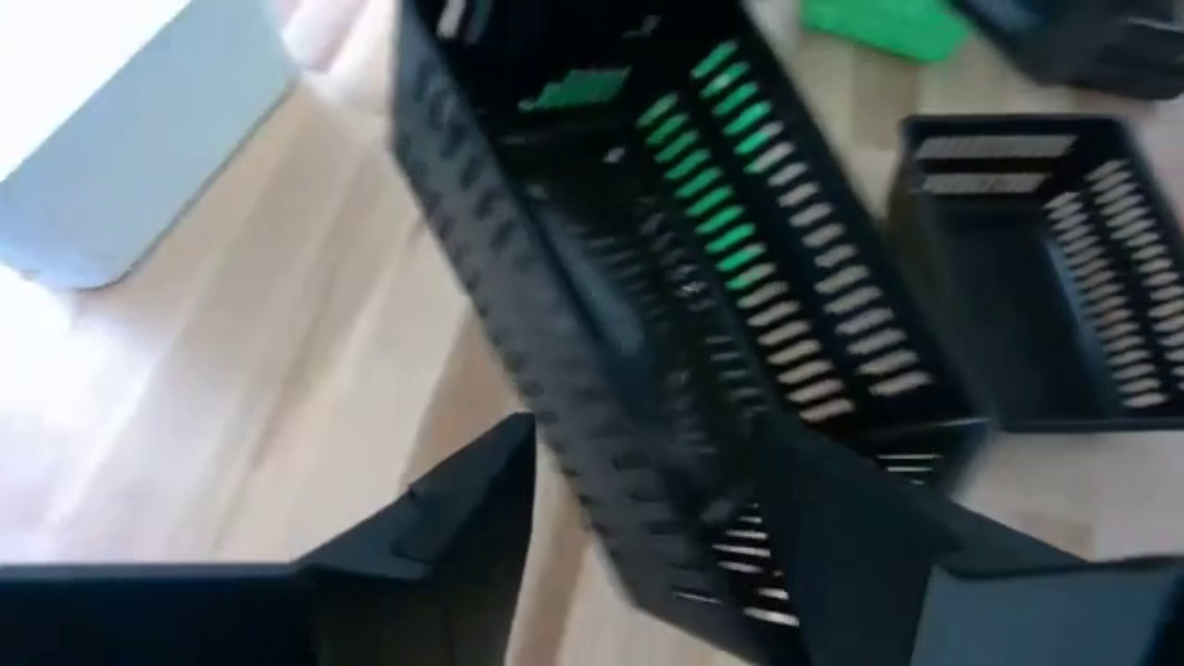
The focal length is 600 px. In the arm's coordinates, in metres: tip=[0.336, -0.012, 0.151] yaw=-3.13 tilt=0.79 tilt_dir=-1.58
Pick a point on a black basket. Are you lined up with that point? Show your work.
Black basket: pixel (1033, 228)
Spot straight below the gripper: (616, 546)
Gap right in the picture: about 0.231 m
Gap up in the picture: about 0.162 m
Picture right, in the arm's axes = (cos(yaw), sin(yaw)) = (cos(-3.13), sin(-3.13)) = (-1.000, -0.012)
Picture up, in the arm's axes = (-sin(yaw), cos(yaw)) = (0.012, -1.000)
Move = gap right * picture right + gap up * picture up = 0.231 * (-1.000, -0.012) + 0.162 * (0.012, -1.000) = (-0.229, -0.165) m
Goal = tip + move = (0.336, -0.012) + (-0.229, -0.165) = (0.107, -0.177) m
Length of the move = sqrt((-0.229)^2 + (-0.165)^2) = 0.282 m
Lined up (within 0.02 m)? 0.282 >= 0.02, so no
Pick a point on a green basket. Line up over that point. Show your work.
Green basket: pixel (914, 28)
Spot straight below the gripper: (616, 546)
Gap right in the picture: about 0.183 m
Gap up in the picture: about 0.290 m
Picture right, in the arm's axes = (cos(yaw), sin(yaw)) = (cos(-3.13), sin(-3.13)) = (-1.000, -0.012)
Picture up, in the arm's axes = (-sin(yaw), cos(yaw)) = (0.012, -1.000)
Move = gap right * picture right + gap up * picture up = 0.183 * (-1.000, -0.012) + 0.290 * (0.012, -1.000) = (-0.180, -0.292) m
Goal = tip + move = (0.336, -0.012) + (-0.180, -0.292) = (0.156, -0.304) m
Length of the move = sqrt((-0.180)^2 + (-0.292)^2) = 0.343 m
Already lined up (within 0.02 m)? 0.343 >= 0.02, so no
